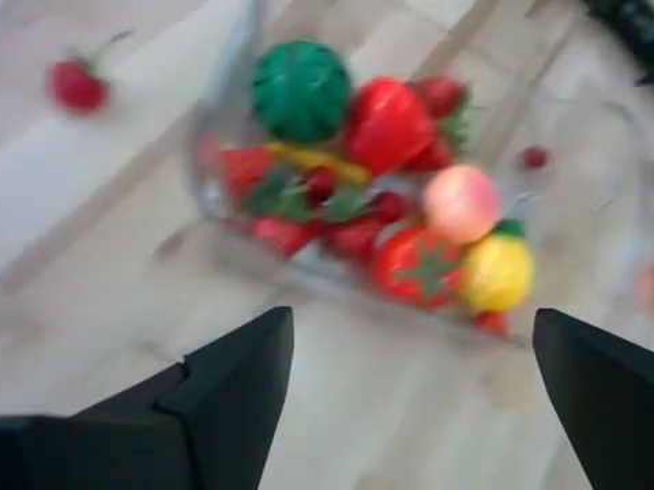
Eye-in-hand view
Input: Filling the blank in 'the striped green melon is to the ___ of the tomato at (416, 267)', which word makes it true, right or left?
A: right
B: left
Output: B
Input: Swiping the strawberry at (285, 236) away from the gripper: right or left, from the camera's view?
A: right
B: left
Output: B
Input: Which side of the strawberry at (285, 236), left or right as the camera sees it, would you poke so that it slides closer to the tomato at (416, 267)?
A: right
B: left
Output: B
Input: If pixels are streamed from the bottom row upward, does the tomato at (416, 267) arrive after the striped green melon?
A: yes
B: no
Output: B
